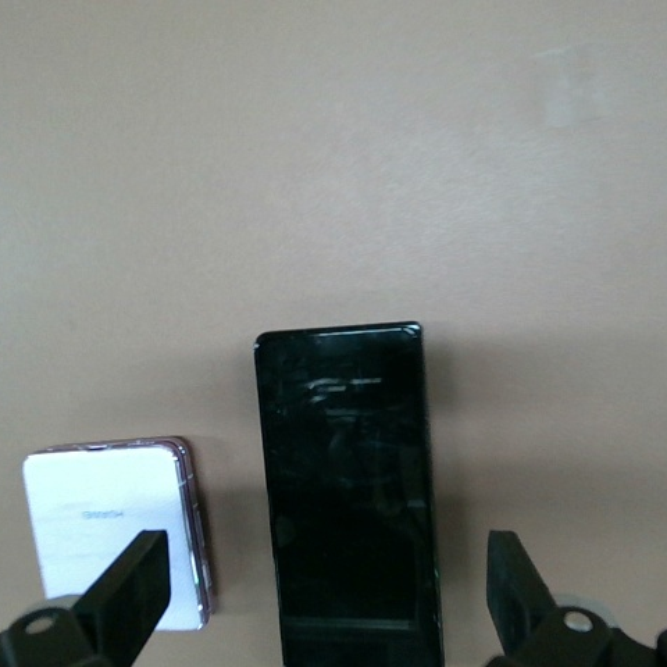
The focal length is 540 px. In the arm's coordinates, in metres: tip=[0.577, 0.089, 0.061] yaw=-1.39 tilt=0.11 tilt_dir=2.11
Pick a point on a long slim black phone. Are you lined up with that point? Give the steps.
Long slim black phone: pixel (346, 487)
Spot straight below the gripper: (352, 472)
Error right in the image ~ -0.003 m
Error up in the image ~ -0.006 m
Image right, in the arm's axes = (cos(yaw), sin(yaw)) = (cos(-1.39), sin(-1.39)) = (0.180, -0.984)
Image up, in the arm's axes = (-sin(yaw), cos(yaw)) = (0.984, 0.180)
Move = error right * image right + error up * image up = -0.003 * (0.180, -0.984) + (-0.006) * (0.984, 0.180) = (-0.006, 0.002) m
Goal = tip + move = (0.577, 0.089) + (-0.006, 0.002) = (0.571, 0.091) m
Distance to move = sqrt((-0.006)**2 + 0.002**2) = 0.006 m
Lined up (within 0.02 m)? 0.006 < 0.02, so yes
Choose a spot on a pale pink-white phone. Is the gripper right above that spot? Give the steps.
Pale pink-white phone: pixel (110, 521)
Spot straight below the gripper: (352, 472)
Error right in the image ~ -0.108 m
Error up in the image ~ -0.026 m
Image right, in the arm's axes = (cos(yaw), sin(yaw)) = (cos(-1.39), sin(-1.39)) = (0.180, -0.984)
Image up, in the arm's axes = (-sin(yaw), cos(yaw)) = (0.984, 0.180)
Move = error right * image right + error up * image up = -0.108 * (0.180, -0.984) + (-0.026) * (0.984, 0.180) = (-0.045, 0.102) m
Goal = tip + move = (0.577, 0.089) + (-0.045, 0.102) = (0.532, 0.191) m
Distance to move = sqrt((-0.045)**2 + 0.102**2) = 0.111 m
Lined up (within 0.02 m)? 0.111 >= 0.02, so no
